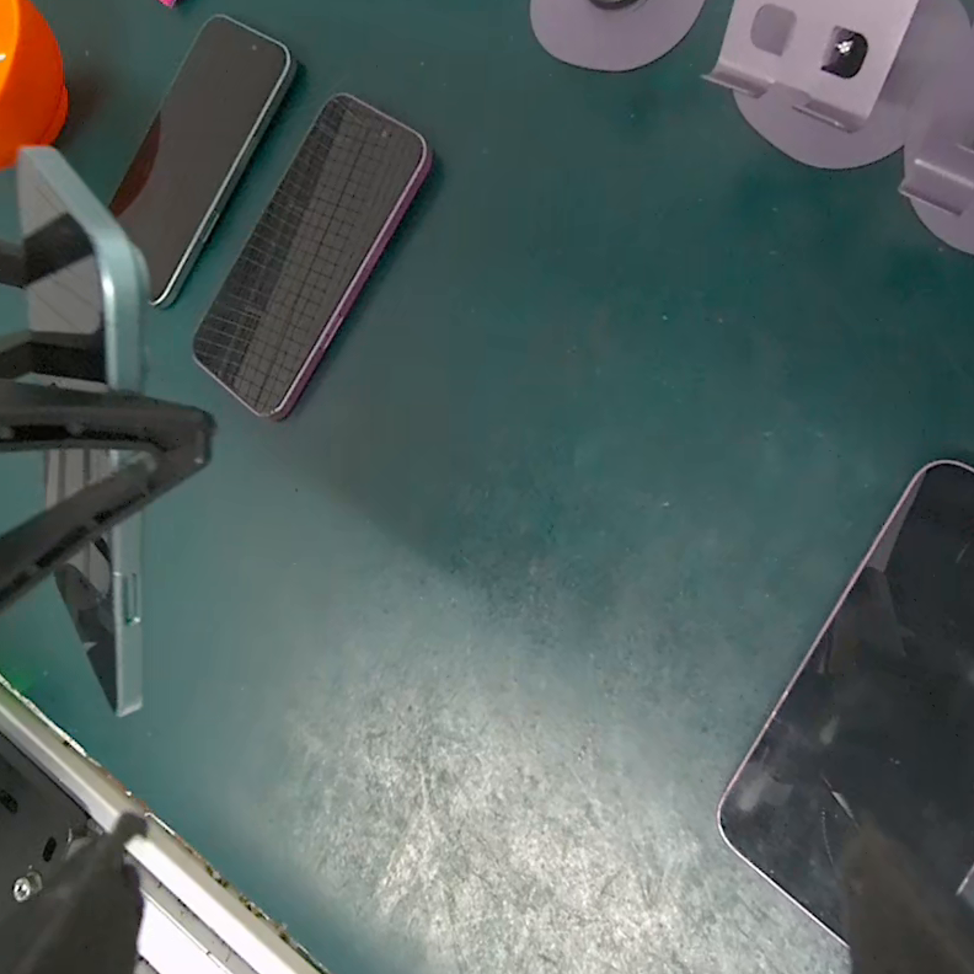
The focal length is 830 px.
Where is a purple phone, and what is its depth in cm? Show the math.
Position in the image: (363, 160)
Endpoints: (231, 392), (388, 115)
Apparent size = √((388 − 231)² + (392 − 115)²) = 318 px
Actual size ≈ 14.9 cm
Distance = focal length × actual size / apparent size = 830 × 14.9 / 318 = 38.9 cm
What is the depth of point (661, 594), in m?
0.320
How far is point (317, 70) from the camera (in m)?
0.438
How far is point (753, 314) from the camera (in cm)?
32.7
